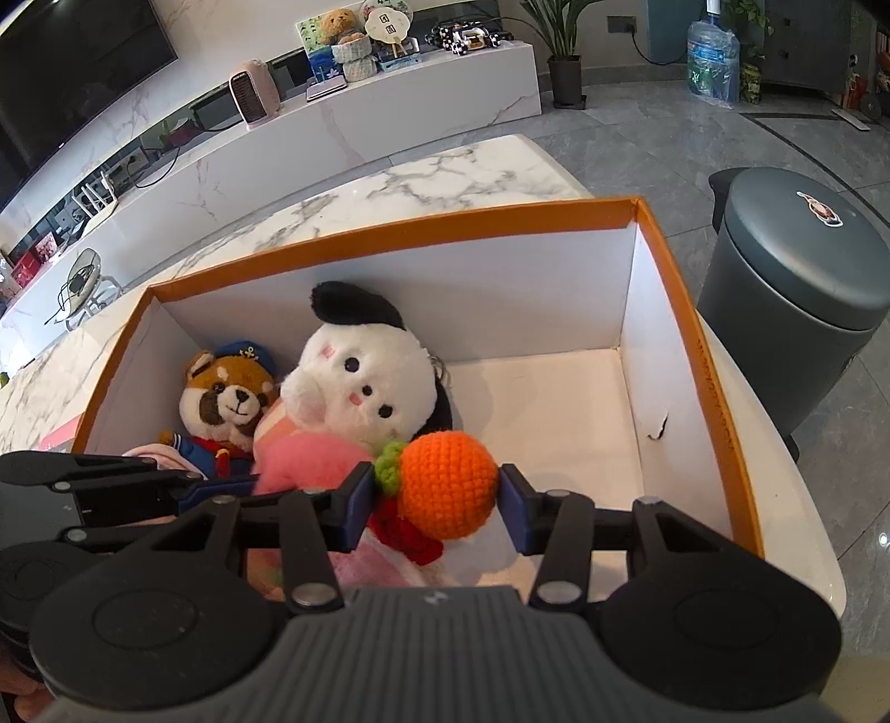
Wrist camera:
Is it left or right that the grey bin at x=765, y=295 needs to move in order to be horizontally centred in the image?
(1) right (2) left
2
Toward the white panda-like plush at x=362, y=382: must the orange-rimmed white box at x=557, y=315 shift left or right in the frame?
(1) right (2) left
2
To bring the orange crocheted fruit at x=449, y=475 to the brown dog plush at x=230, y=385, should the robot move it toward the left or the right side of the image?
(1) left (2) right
1
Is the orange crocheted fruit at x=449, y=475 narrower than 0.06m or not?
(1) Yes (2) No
1
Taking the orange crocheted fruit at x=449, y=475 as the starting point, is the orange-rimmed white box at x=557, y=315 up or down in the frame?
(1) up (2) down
1
